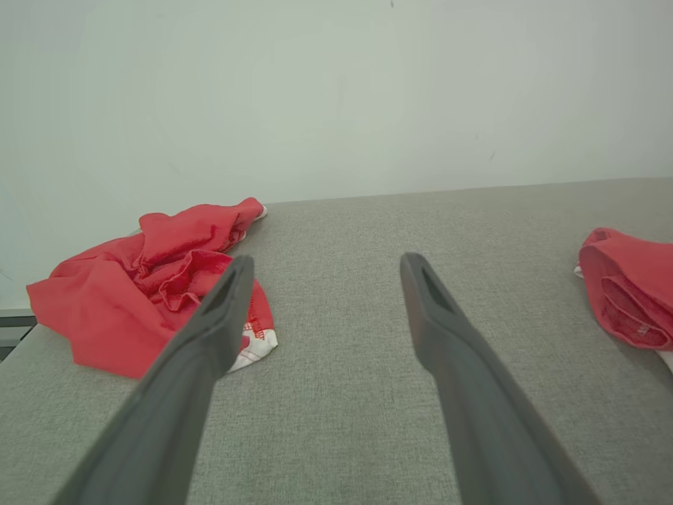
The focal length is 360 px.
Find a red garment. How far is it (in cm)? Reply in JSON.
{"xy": [120, 296], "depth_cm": 28.0}
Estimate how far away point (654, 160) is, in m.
0.64
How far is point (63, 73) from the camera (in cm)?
58.9
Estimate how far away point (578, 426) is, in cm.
20.3
